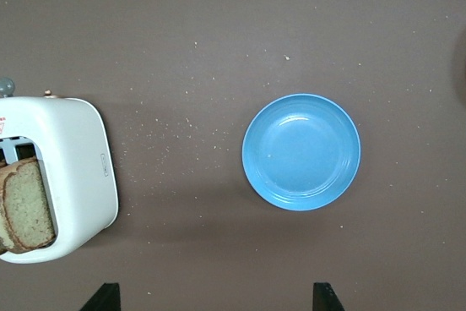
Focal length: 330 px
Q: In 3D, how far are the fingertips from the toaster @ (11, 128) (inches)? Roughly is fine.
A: 15 inches
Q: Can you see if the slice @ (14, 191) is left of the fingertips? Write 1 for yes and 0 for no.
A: 1
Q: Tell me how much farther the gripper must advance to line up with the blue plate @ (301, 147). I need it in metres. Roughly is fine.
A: 0.41 metres
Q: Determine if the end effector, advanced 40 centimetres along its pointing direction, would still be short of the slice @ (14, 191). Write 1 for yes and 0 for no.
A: 0
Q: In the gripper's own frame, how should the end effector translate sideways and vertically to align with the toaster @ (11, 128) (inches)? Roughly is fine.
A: left: 11 inches and up: 3 inches
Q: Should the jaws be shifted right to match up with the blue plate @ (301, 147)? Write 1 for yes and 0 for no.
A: 1
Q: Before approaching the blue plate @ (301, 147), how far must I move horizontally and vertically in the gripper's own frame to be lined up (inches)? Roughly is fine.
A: right: 5 inches and up: 2 inches
